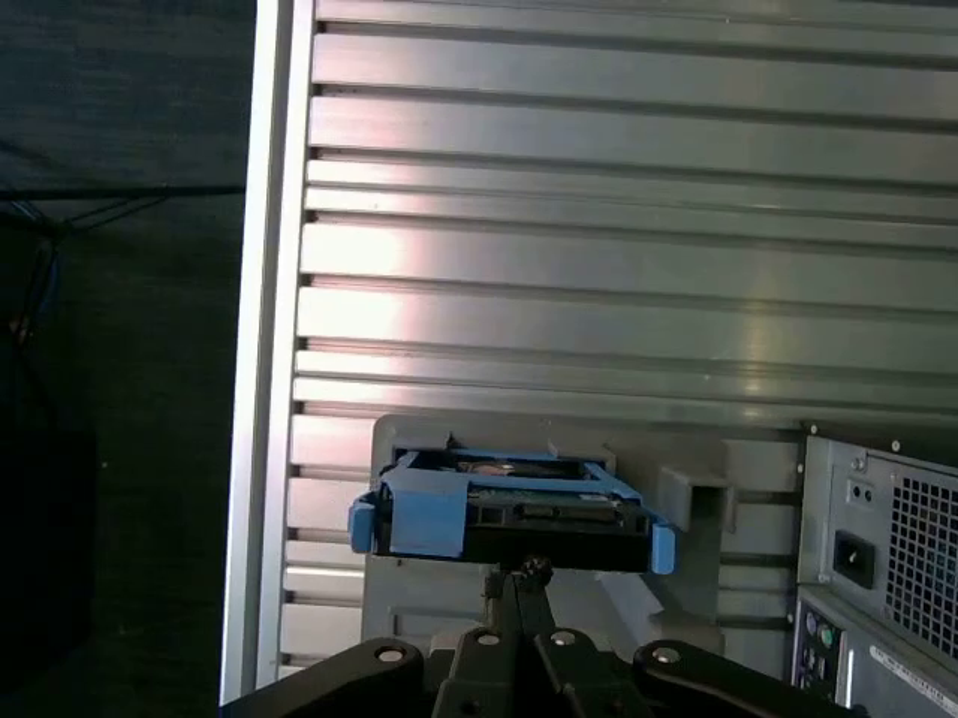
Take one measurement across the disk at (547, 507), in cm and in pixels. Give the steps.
Real size ≈ 11.1 cm
Edge pixels: (361, 496), (657, 515)
Size in the image = √((657 - 361)² + (515 - 496)²) = 297 px
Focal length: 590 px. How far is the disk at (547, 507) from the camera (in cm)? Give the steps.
Depth = focal length × real size / size in the image = 590 × 11.1 / 297 = 22.1 cm
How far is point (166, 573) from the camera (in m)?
1.20
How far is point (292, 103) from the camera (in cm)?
36.8
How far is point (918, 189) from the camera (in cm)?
36.8
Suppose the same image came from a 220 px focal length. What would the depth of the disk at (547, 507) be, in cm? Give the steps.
Depth = focal length × real size / size in the image = 220 × 11.1 / 297 = 8.2 cm
